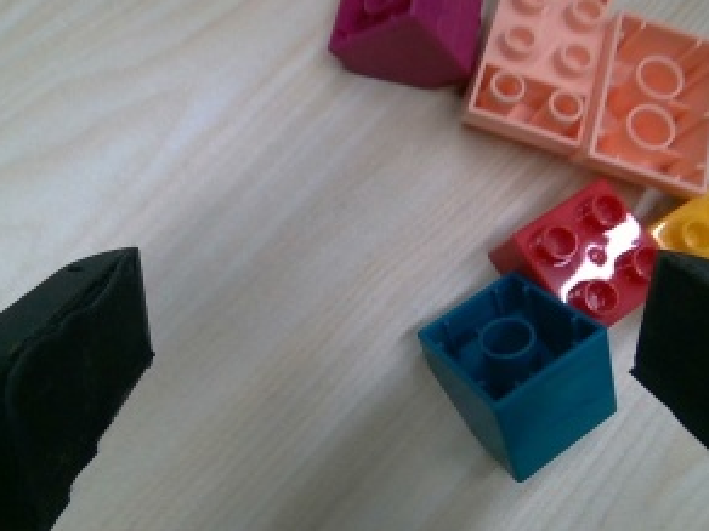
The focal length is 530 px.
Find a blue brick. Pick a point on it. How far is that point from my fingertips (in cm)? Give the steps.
Where the fingertips would meet: at (389, 277), depth ≈ 11.4 cm
Blue brick: at (513, 347), depth ≈ 12.9 cm
Ahead = object depth - fingertip depth = 12.9 - 11.4 = 1.5 cm
Right of the fingertips ≈ 3.2 cm
Down from the fingertips ≈ 1.8 cm
Distance = √(ahead² + right² + down²) = √(1.5² + 3.2² + 1.8²) = 4.0 cm
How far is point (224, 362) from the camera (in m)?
0.139
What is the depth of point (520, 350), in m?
0.120
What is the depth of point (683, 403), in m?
0.082
